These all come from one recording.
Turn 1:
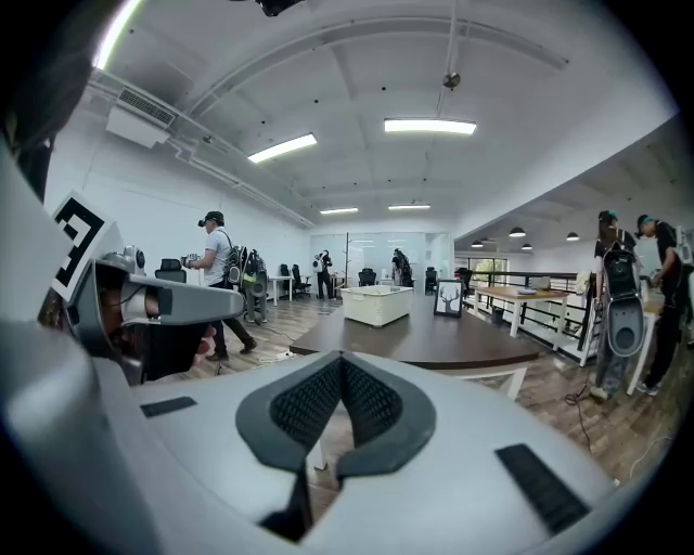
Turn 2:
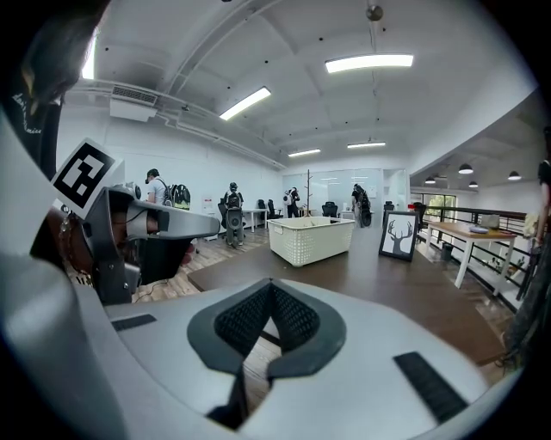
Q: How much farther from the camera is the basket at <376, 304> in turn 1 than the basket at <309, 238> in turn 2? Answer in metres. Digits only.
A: 0.24
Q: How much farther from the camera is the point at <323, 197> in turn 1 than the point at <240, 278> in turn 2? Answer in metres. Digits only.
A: 5.12
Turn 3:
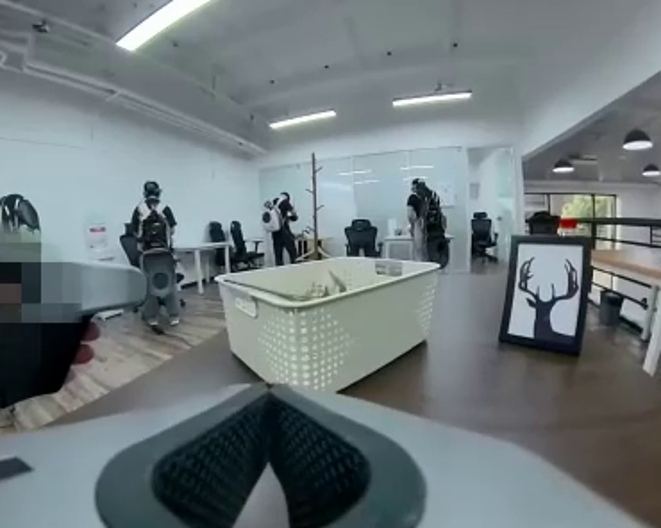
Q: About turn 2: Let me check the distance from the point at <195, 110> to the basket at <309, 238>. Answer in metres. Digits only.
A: 3.98
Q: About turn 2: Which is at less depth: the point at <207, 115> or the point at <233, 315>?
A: point at <233, 315>
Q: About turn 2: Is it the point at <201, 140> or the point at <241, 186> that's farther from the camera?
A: point at <241, 186>
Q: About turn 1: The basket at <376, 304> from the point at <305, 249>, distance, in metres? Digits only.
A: 5.81
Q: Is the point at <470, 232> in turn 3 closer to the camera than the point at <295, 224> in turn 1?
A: yes
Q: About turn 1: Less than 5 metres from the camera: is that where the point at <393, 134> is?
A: yes
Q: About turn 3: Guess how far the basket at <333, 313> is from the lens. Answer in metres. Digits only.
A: 0.32
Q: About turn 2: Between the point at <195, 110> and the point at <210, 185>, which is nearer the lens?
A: point at <195, 110>
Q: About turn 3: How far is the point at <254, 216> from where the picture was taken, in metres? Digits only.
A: 5.77
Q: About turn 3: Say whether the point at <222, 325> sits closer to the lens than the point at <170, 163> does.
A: yes
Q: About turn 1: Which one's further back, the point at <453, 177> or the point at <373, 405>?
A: point at <453, 177>
